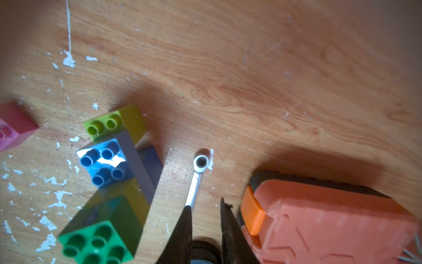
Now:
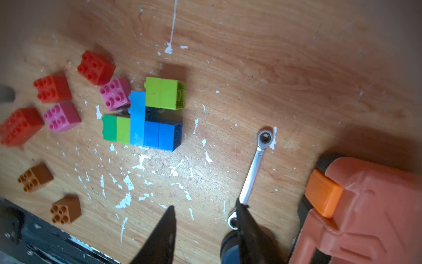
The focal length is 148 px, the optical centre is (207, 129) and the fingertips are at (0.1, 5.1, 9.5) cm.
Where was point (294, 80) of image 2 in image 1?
[227, 101]
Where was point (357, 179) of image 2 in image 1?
[275, 208]
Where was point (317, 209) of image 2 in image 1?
[247, 227]
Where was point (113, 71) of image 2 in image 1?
out of view
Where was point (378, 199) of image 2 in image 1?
[291, 220]
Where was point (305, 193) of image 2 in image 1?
[241, 206]
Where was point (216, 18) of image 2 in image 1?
[130, 23]
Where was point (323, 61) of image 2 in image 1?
[254, 83]
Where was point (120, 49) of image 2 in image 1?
out of view
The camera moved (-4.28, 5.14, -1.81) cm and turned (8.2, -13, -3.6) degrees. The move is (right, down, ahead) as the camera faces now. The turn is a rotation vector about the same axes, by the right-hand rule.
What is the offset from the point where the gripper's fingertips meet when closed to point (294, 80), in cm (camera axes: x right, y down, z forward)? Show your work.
Match in image 1: (227, 101)
Lens distortion: small
Corrected for the turn = (227, 101) rotated by (-8.2, 13, 3.6) degrees = (263, 124)
Disparity in y = 124 - 80 = 44 px
Pixels from centre = 124 - 129 = -5 px
Depth = (focal length × move down - pixels from centre × move ahead) / disparity = (148 × 5.14 - (-5) × (-1.81)) / 44 = (760.72 - 9.05) / 44 = 751.67 / 44 = 17.1 cm
Right of the camera ≈ 10.1 cm
Down from the camera ≈ -5.3 cm
Offset = (right, down, depth) - fingertips = (10.1, -5.3, 17.1) - (0.1, 5.1, 9.5) = (10.0, -10.4, 7.6) cm
Is that point where the fingertips would close? no
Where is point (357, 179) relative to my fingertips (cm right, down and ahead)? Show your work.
Match in image 1: (275, 208)
Lens distortion: small
Corrected for the turn = (275, 208) rotated by (-8.2, 13, 3.6) degrees = (324, 260)
Disparity in y = 260 - 179 = 81 px
Pixels from centre = 260 - 129 = 131 px
Depth = (focal length × move down - pixels from centre × move ahead) / disparity = (148 × 5.14 - 131 × (-1.81)) / 81 = (760.72 - (-237.11)) / 81 = 997.83 / 81 = 12.3 cm
Right of the camera ≈ 12.5 cm
Down from the camera ≈ 3.9 cm
Offset = (right, down, depth) - fingertips = (12.5, 3.9, 12.3) - (0.1, 5.1, 9.5) = (12.4, -1.2, 2.8) cm
Is that point where the fingertips would close? no
